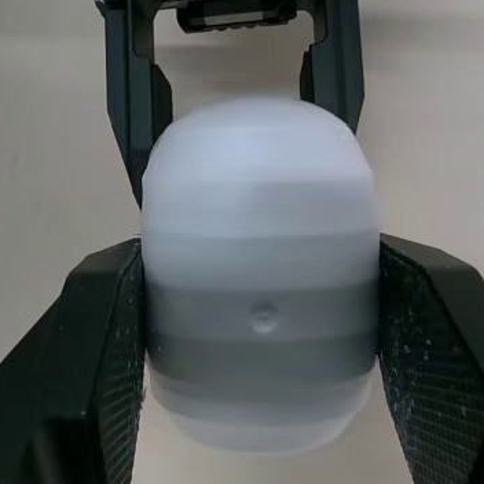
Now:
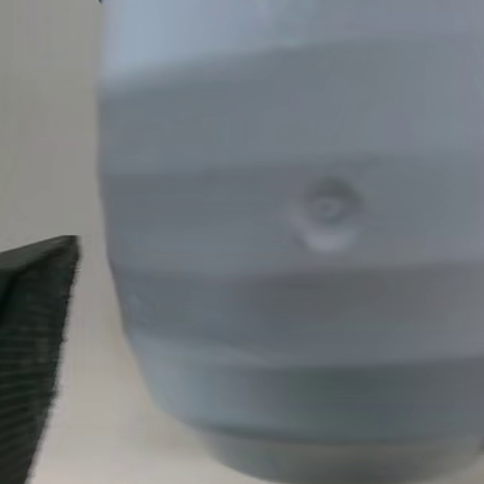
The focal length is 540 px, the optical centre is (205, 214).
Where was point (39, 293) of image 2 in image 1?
on the gripper
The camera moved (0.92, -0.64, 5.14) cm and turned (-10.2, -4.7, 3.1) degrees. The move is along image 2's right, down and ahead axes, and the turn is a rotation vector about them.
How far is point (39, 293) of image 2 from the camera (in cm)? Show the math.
In image 1: it moves with the camera, so can't triangulate
Depth ≈ 7.8 cm
